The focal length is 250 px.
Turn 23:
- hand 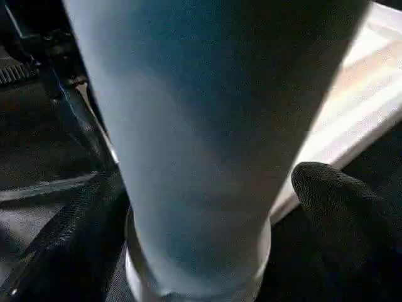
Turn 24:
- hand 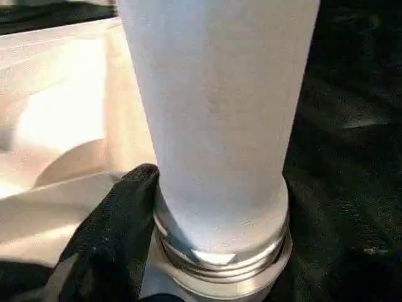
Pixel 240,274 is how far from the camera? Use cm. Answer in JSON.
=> {"value_cm": 8.1}
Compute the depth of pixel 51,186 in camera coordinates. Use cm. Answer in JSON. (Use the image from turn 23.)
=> {"value_cm": 17.4}
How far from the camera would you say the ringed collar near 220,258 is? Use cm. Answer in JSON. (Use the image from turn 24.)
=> {"value_cm": 7.9}
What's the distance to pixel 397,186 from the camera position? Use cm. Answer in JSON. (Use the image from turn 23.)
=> {"value_cm": 17.8}
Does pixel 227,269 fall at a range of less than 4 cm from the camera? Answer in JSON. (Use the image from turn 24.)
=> {"value": false}
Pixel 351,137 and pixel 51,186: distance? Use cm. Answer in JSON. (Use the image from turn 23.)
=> {"value_cm": 21.8}
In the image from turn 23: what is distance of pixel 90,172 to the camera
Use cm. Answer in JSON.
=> {"value_cm": 18.1}
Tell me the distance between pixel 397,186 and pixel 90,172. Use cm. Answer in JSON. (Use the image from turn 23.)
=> {"value_cm": 22.3}
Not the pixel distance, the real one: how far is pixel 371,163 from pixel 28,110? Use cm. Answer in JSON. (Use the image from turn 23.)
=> {"value_cm": 28.7}
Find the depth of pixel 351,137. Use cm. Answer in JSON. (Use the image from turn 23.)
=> {"value_cm": 18.0}
